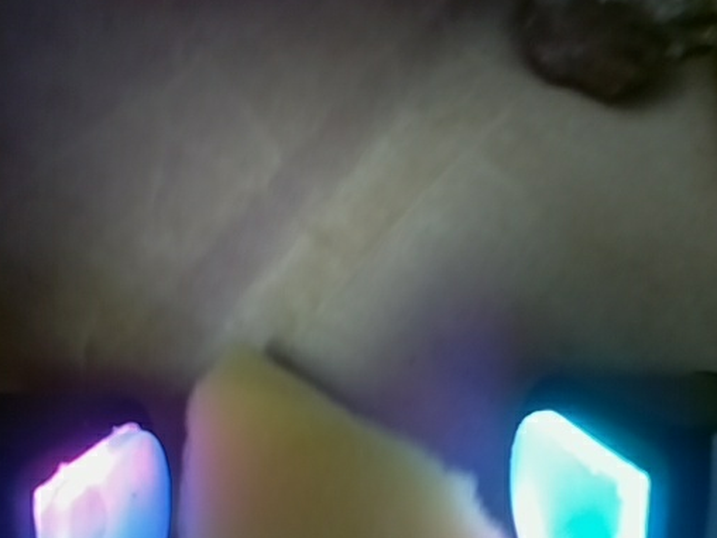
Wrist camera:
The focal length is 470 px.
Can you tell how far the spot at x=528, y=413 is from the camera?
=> Approximately 2.8 in
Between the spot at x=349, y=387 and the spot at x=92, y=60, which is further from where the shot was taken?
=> The spot at x=349, y=387
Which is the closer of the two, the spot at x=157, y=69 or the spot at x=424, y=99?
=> The spot at x=157, y=69
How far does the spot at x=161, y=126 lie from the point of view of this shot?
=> Approximately 2.5 in
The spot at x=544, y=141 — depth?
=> Approximately 3.1 in
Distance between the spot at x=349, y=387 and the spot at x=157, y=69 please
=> Approximately 2.2 in
